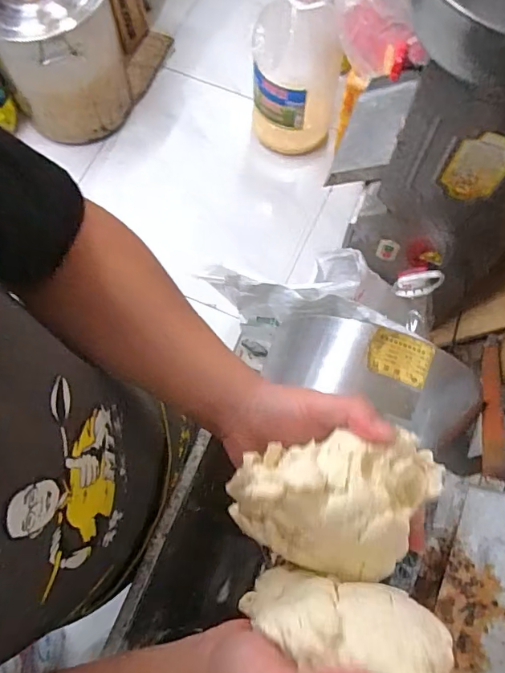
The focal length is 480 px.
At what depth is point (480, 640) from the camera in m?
0.499

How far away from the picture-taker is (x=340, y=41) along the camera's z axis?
1434mm

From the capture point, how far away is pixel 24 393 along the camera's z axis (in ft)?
0.879

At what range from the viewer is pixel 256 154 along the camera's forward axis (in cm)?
176.9

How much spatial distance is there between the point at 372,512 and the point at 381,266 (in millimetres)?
1051

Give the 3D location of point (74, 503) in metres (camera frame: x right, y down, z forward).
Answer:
(-0.117, 0.112, 0.306)

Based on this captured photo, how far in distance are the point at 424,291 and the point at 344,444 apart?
959 millimetres

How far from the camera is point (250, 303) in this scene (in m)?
1.020

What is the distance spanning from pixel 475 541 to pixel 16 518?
0.525 meters

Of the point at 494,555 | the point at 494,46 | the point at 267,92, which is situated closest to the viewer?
the point at 494,555

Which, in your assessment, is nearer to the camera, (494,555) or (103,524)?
(103,524)

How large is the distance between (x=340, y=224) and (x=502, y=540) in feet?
4.496

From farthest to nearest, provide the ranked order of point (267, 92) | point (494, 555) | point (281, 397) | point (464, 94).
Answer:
point (267, 92), point (464, 94), point (494, 555), point (281, 397)

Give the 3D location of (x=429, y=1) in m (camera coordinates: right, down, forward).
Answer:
(0.216, -0.402, 0.630)

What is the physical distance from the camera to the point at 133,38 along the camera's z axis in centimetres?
182.1

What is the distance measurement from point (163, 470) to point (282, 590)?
0.712 ft

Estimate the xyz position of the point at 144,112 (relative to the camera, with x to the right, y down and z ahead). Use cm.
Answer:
(-37.2, -75.1, 174.4)

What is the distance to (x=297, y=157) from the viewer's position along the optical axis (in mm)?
1737

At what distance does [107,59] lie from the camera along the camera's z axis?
4.852 feet

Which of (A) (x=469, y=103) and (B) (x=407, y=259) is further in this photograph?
(B) (x=407, y=259)

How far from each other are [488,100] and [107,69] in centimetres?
113.4

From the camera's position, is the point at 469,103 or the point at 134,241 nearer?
the point at 134,241

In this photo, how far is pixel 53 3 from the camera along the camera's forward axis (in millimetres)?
1409
